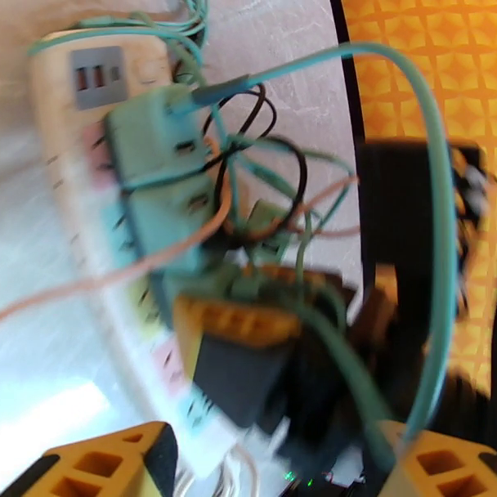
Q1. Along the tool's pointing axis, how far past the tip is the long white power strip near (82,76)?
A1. 10.3cm

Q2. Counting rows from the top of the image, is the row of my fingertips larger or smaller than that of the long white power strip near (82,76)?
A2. Larger

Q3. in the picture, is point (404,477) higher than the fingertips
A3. No

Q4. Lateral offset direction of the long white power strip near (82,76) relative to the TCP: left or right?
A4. Left

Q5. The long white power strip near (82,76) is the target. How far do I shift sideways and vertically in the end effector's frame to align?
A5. 9.2cm to the left and 10.6cm up

